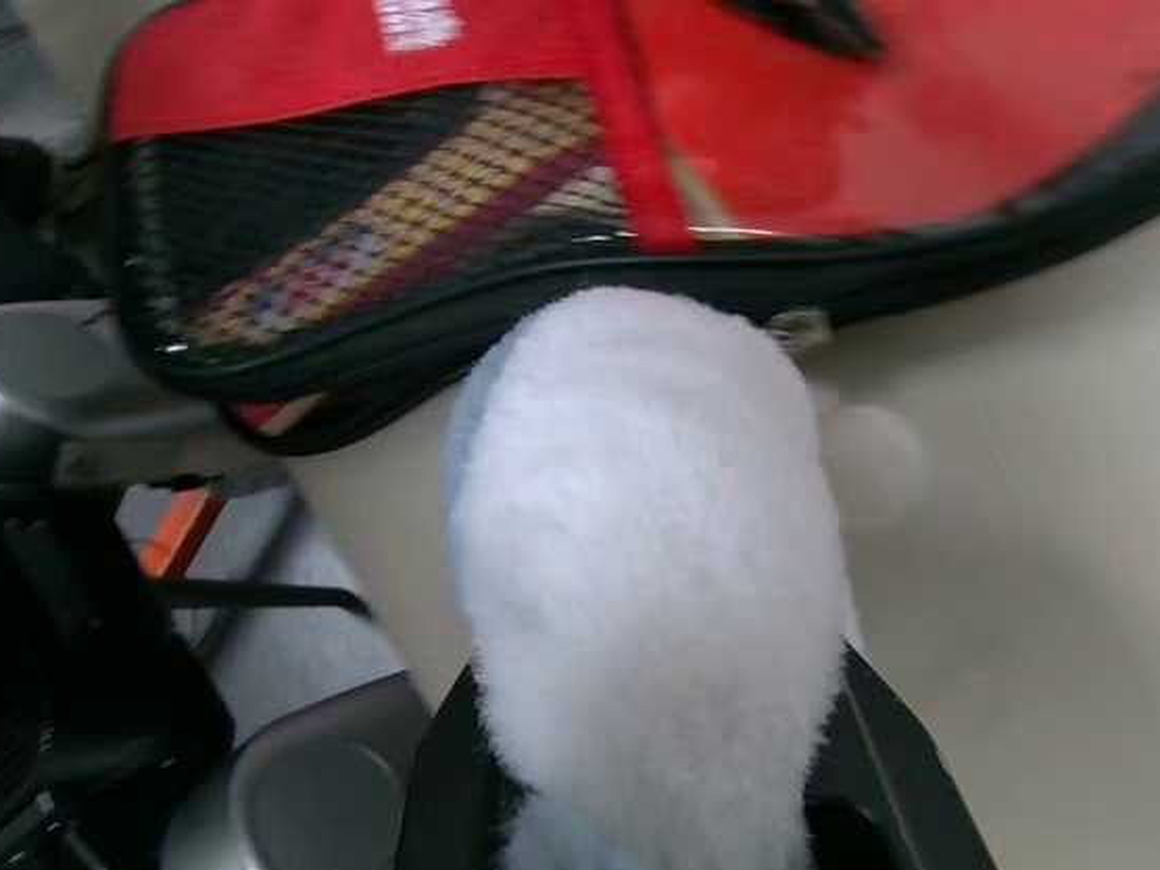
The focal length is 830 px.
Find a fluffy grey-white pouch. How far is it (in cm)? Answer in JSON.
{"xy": [645, 587], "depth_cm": 5.9}
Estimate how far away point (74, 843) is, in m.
0.285
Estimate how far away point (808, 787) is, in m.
0.061
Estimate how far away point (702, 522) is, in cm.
6.0
